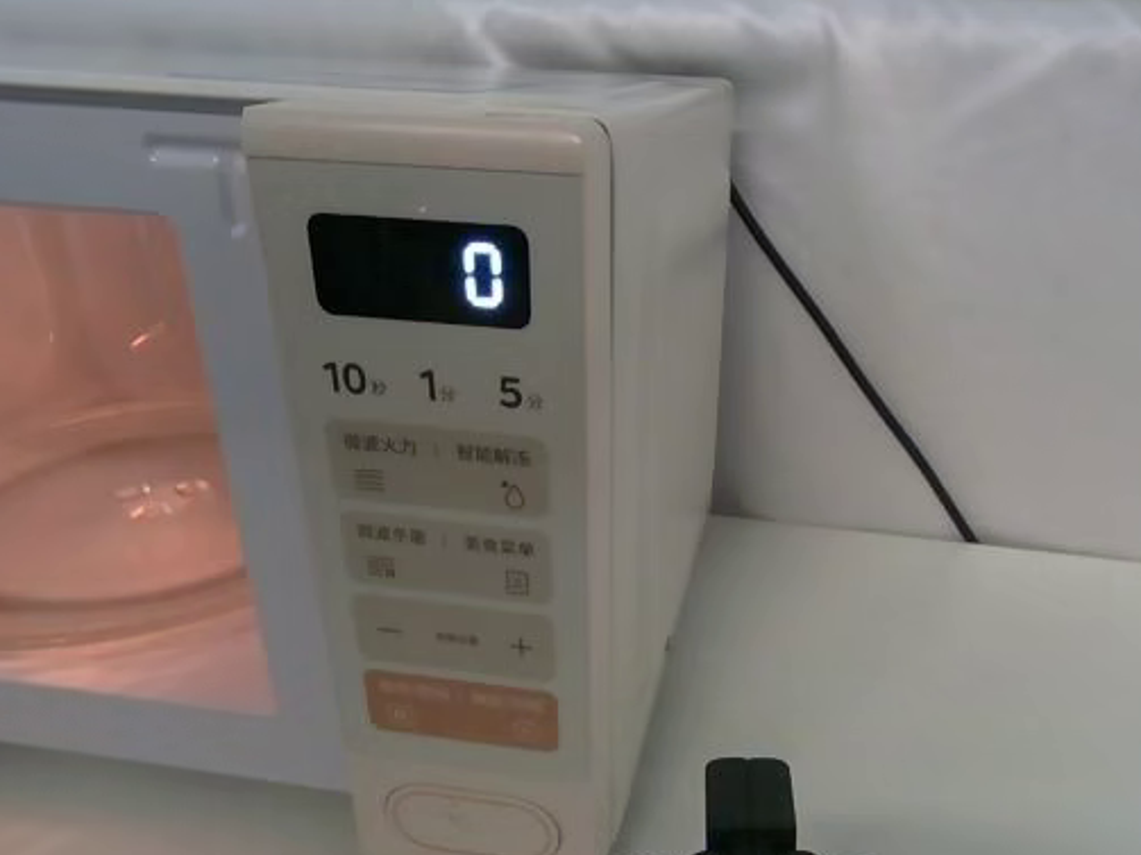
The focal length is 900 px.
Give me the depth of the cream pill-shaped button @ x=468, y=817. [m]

0.285 metres.

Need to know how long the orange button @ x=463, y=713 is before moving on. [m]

0.059 metres.

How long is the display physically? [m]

0.053 metres.

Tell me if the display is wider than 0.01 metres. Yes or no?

Yes.

